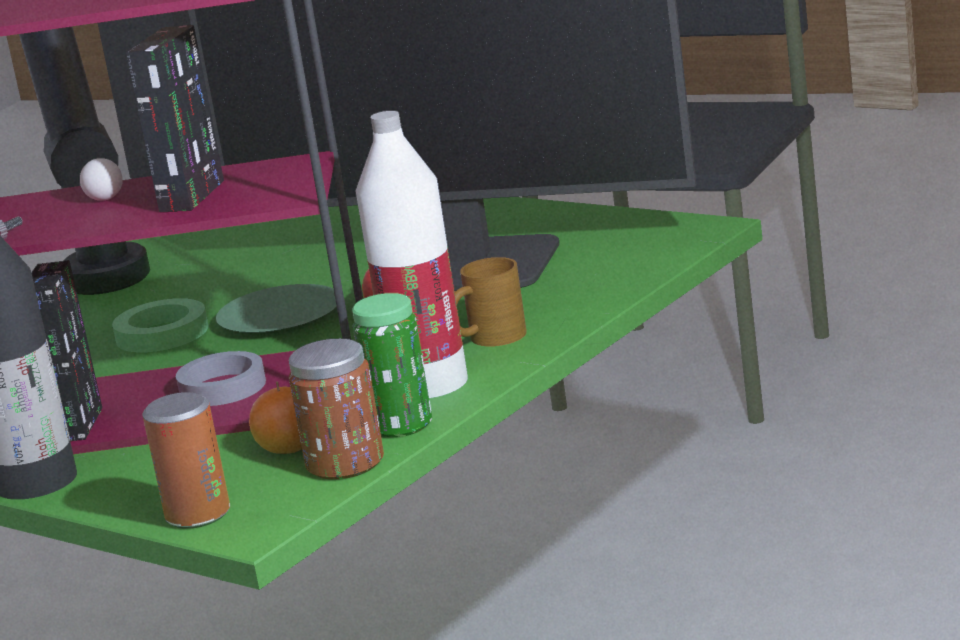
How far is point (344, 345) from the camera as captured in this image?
2.211 m

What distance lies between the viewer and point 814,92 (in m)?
5.624

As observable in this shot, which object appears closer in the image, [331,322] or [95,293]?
[331,322]

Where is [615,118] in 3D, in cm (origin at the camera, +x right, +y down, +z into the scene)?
(16.3, -24.3, 262.3)

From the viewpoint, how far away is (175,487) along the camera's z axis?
7.007ft

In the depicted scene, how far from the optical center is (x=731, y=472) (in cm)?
363.5

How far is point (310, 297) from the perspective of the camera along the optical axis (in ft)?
8.878

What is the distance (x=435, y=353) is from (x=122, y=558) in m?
1.459

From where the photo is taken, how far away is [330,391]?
85.49 inches

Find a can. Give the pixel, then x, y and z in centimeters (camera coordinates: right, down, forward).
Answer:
(186, 460), at (-28.7, 13.7, 212.4)

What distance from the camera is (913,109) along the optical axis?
17.640 feet

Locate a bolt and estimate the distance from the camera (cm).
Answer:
(9,226), 231.7 cm

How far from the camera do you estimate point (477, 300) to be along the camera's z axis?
2475 mm

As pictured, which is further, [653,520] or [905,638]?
[653,520]

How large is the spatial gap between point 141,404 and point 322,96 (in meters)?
0.403

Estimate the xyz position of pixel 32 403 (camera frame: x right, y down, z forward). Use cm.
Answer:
(-46.3, 8.6, 224.8)

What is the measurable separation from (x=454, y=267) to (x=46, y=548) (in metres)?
1.319

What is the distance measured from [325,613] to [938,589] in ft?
3.065

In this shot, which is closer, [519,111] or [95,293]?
[519,111]
